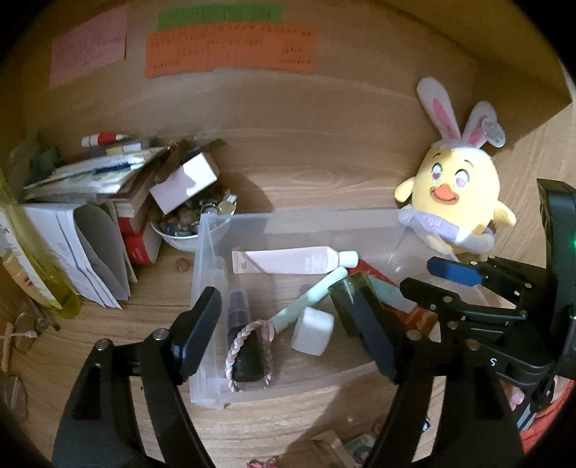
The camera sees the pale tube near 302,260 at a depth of 24.6 centimetres.
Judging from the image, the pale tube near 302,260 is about 14.4 centimetres long.
